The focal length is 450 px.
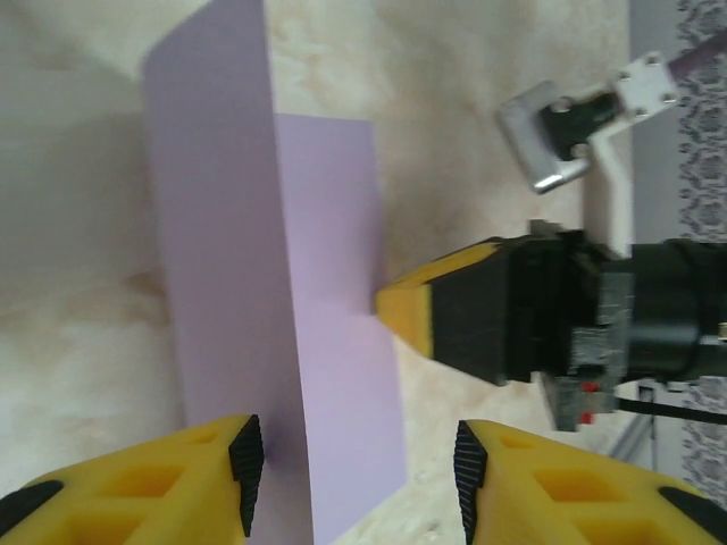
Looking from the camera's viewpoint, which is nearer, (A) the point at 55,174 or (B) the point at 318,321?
(A) the point at 55,174

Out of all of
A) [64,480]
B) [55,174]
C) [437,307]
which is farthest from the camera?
[437,307]

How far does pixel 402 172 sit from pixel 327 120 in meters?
0.06

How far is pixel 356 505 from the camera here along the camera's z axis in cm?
22.2

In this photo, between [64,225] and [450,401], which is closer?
[64,225]

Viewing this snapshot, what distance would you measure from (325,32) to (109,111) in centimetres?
10.7

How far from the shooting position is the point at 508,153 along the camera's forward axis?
0.33m

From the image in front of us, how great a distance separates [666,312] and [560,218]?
0.24 metres

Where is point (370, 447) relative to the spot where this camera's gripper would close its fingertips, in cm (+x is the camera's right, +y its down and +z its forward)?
(0.7, 5.4, 13.4)

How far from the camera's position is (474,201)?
0.29m

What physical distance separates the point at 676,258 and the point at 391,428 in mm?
155

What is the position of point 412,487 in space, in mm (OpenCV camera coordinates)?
(32, 121, 254)

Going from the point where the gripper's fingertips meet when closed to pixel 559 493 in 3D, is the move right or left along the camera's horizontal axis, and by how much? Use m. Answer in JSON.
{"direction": "right", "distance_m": 0.033}

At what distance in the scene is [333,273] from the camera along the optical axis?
209mm

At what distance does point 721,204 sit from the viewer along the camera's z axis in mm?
570

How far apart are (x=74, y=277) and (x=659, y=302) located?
0.21 metres

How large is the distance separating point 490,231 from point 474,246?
0.09 m

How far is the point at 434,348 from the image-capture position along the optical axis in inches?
7.83

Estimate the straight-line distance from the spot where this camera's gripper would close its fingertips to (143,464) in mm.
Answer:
42

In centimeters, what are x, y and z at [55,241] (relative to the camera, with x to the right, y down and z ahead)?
(-8.9, -1.0, 13.1)

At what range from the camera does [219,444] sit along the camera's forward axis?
77 mm

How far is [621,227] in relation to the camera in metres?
0.17

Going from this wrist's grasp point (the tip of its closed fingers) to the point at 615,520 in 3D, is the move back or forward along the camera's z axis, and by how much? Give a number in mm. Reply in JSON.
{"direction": "back", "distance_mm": 35}

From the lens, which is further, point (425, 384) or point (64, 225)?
point (425, 384)

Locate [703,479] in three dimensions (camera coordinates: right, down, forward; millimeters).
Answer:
(495, 290, 629)

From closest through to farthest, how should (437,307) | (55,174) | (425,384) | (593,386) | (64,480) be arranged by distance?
(64,480) < (55,174) < (593,386) < (437,307) < (425,384)

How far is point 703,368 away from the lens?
174 mm
